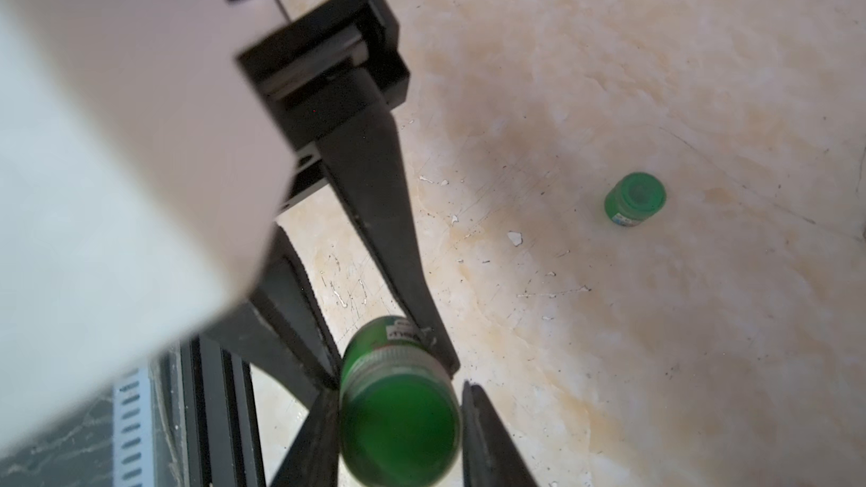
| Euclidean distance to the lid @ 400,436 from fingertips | 0.6 centimeters |
